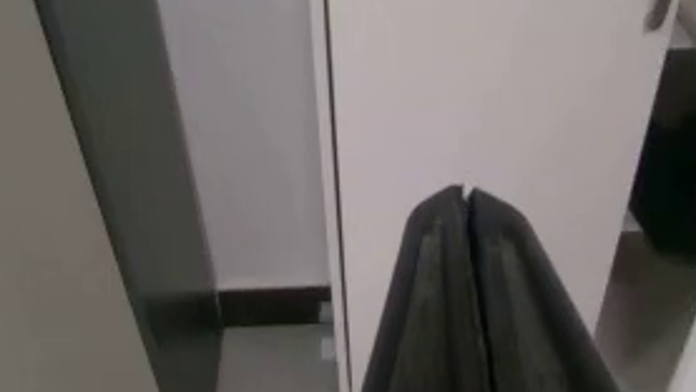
depth from camera for the surface at (144,287)
A rough figure will do. -> 82 cm.
How much is the distance from the surface at (149,79) to the surface at (157,290)? A rough figure will do. -> 22 cm.
i need the depth for the surface at (207,189)
A rough figure will do. -> 109 cm.
Estimate the camera's range to the surface at (559,177). A rough figure will do. -> 72 cm.
Judging by depth only, is the surface at (202,280) nearer to the viewer than the surface at (149,79)? -> No.
Between the surface at (46,222) and the surface at (157,290), which is further from where the shot was taken? -> The surface at (157,290).
